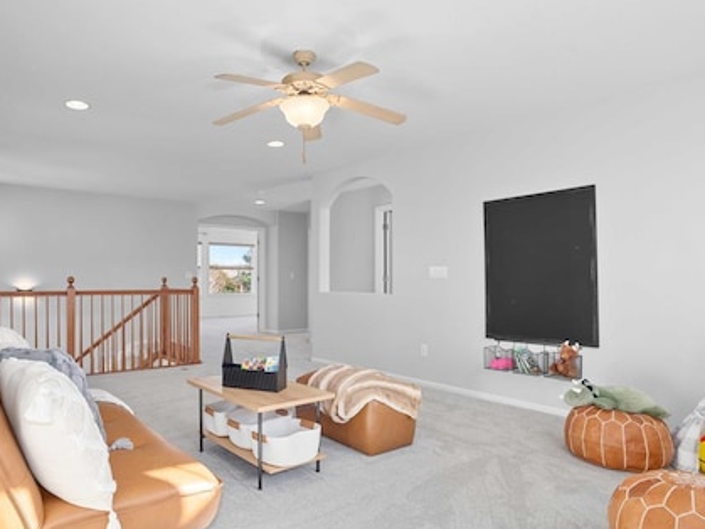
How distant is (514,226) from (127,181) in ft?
17.1

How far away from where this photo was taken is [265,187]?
301 inches

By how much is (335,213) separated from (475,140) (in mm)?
3263

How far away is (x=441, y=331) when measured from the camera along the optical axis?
5202 mm

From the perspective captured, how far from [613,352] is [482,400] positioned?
118 centimetres

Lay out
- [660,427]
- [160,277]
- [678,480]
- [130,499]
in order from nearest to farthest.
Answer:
[130,499]
[678,480]
[660,427]
[160,277]

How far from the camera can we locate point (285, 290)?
10.6m

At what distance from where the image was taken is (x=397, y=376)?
5.57 meters

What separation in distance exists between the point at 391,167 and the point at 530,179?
1614 millimetres

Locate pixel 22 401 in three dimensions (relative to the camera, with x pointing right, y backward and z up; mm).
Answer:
(-1026, -1468, -427)

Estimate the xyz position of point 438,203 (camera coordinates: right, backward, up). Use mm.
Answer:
(823, -5282, 607)

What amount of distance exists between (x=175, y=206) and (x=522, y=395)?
21.9 feet

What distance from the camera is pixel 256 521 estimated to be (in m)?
2.31

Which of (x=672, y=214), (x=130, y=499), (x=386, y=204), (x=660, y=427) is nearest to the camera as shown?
(x=130, y=499)

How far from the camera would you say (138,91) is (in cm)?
365

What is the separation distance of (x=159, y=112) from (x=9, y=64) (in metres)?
1.18

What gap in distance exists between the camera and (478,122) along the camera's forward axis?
182 inches

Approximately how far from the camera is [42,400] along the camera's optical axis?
146 cm

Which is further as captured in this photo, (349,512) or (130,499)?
(349,512)

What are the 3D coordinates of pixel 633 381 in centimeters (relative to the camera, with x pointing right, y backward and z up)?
(201, -400, -85)

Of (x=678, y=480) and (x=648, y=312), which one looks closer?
(x=678, y=480)

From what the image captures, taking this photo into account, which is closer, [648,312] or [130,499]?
[130,499]

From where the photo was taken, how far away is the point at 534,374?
4515mm
